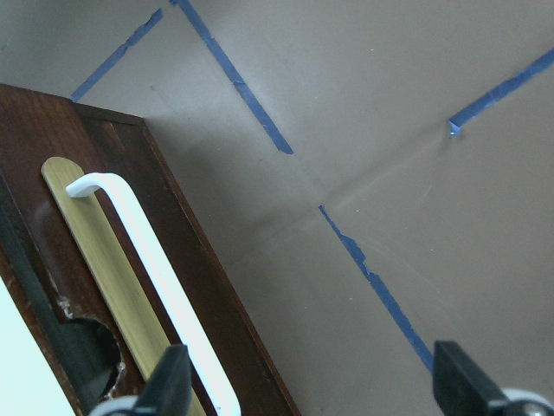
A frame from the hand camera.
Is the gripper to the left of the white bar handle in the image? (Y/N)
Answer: N
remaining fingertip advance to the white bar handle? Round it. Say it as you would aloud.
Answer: Five centimetres
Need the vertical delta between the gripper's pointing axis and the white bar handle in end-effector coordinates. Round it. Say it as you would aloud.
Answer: Four centimetres down
